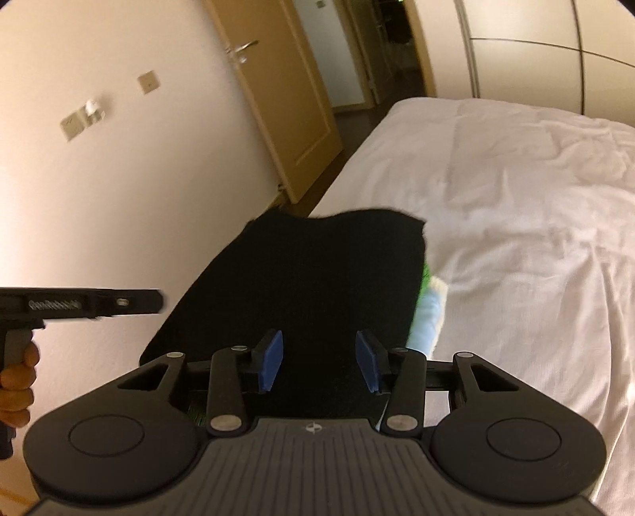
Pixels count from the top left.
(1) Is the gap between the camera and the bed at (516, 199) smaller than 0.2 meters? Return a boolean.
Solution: False
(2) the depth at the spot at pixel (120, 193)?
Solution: 0.905 meters.
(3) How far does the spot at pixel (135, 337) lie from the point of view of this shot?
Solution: 1.050 meters.
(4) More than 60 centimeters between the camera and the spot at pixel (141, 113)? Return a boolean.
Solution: True
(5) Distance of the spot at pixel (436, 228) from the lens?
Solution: 0.439 meters.
